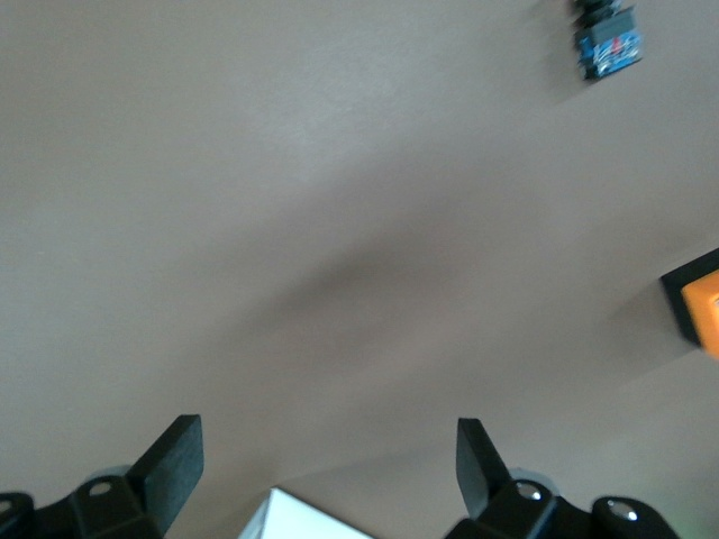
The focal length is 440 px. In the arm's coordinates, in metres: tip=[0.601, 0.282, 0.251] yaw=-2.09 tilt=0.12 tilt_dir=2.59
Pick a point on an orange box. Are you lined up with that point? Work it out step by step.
Orange box: at (699, 309)
Spot straight below the gripper: (349, 270)
Offset right in the picture ≈ 0.313 m
Offset up in the picture ≈ -0.030 m
Picture right, in the arm's axes = (cos(yaw), sin(yaw)) = (cos(-2.09), sin(-2.09)) = (-0.496, -0.868)
Picture up, in the arm's axes = (-sin(yaw), cos(yaw)) = (0.868, -0.496)
Move = offset right · picture right + offset up · picture up = 0.313 · (-0.496, -0.868) + (-0.030) · (0.868, -0.496) = (-0.181, -0.257) m
Goal = tip + move = (0.601, 0.282) + (-0.181, -0.257) = (0.420, 0.025) m
Length of the move = √((-0.181)² + (-0.257)²) = 0.314 m
Lined up (within 0.02 m)? 0.314 ≥ 0.02, so no
